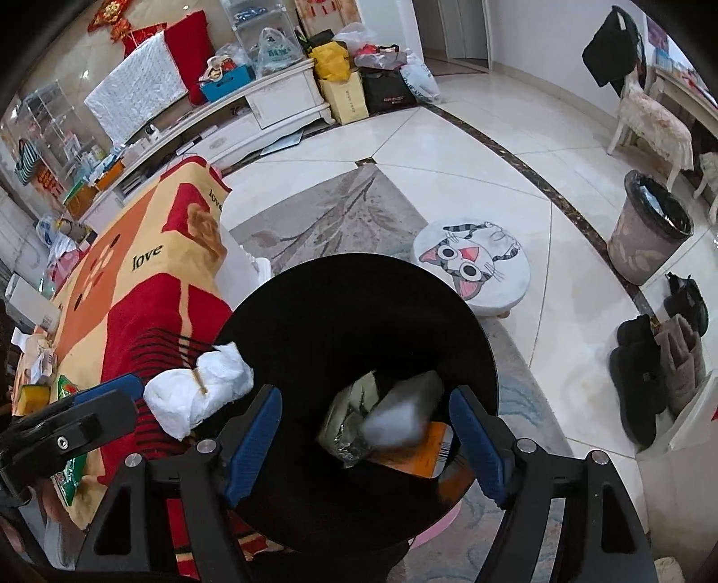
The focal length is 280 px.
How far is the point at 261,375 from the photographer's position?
0.22 metres

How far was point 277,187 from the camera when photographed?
114.2cm

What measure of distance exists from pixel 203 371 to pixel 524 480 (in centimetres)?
18.4

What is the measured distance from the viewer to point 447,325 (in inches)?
7.54

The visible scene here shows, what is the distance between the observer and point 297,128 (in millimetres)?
1370

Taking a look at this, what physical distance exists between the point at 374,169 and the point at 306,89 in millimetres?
796

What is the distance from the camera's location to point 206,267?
1.019 ft

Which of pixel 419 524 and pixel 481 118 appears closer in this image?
pixel 419 524

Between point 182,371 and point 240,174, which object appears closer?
point 182,371

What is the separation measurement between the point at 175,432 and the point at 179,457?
106mm

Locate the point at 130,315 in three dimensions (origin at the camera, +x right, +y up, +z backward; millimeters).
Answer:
(-235, 3, -209)

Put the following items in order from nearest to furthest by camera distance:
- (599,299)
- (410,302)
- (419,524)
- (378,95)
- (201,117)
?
(419,524)
(410,302)
(599,299)
(201,117)
(378,95)

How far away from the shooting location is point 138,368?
0.17 metres

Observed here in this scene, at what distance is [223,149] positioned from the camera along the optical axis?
1.30 meters

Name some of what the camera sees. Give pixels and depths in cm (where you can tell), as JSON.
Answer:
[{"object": "flat orange packet", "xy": [422, 454], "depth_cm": 23.3}, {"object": "round stool", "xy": [472, 264], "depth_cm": 52.3}, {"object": "white foam block", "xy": [399, 411]}, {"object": "taller lined waste basket", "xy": [646, 229]}, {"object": "black bin", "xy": [359, 309], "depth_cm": 23.4}, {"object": "crinkled silvery wrapper", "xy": [348, 424]}]

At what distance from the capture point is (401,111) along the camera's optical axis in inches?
52.47

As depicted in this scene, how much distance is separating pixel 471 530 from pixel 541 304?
57.7cm

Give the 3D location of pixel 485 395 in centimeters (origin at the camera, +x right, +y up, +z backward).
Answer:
(7.2, -4.5, -14.5)
